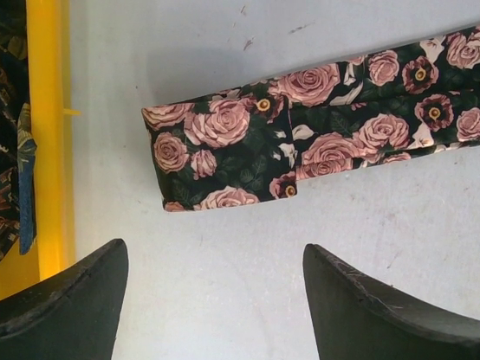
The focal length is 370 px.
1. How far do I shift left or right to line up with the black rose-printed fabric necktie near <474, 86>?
right 6.5 inches
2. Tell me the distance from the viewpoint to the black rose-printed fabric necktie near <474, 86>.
approx. 9.2 inches
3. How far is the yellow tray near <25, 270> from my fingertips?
approx. 6.3 inches
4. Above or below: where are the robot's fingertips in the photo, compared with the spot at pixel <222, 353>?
above
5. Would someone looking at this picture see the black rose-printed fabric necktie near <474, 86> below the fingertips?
no
